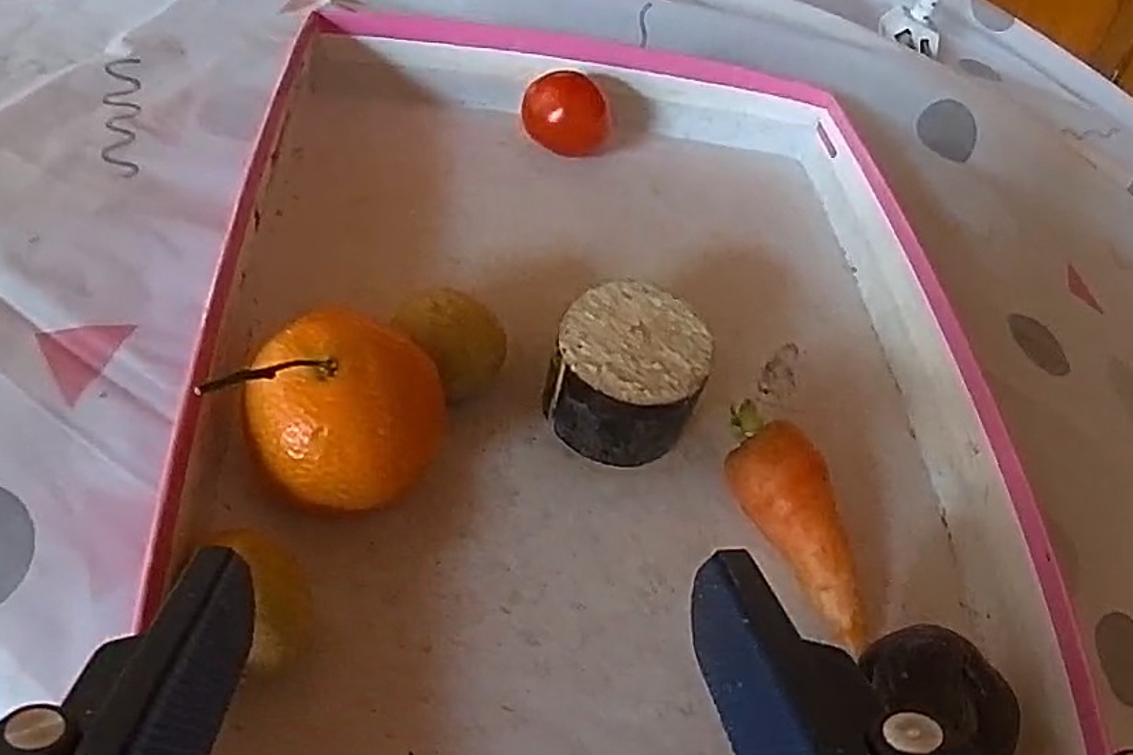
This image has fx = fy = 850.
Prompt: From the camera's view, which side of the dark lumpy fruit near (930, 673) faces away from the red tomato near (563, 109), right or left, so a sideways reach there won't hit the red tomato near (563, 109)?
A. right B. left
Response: A

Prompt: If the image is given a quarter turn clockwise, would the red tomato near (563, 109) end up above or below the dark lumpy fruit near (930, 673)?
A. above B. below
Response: A

